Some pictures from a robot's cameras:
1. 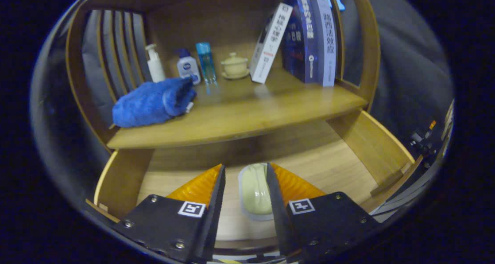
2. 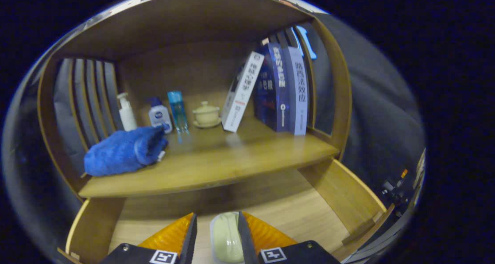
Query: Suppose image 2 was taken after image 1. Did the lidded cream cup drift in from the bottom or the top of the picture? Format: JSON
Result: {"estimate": "the top"}
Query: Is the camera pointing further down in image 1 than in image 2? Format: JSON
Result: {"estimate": "yes"}
